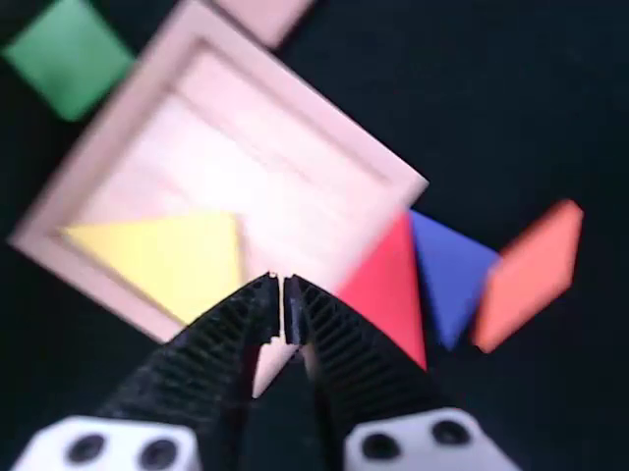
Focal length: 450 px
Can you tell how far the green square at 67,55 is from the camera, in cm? That's 18 cm.
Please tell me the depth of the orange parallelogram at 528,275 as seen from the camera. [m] I'd estimate 0.20 m.
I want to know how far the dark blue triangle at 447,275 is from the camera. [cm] 20 cm from the camera.
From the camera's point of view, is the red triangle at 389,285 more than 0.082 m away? Yes
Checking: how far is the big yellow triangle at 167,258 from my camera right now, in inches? It's about 8 in away.
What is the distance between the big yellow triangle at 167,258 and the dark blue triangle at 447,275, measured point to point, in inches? About 5 in apart.
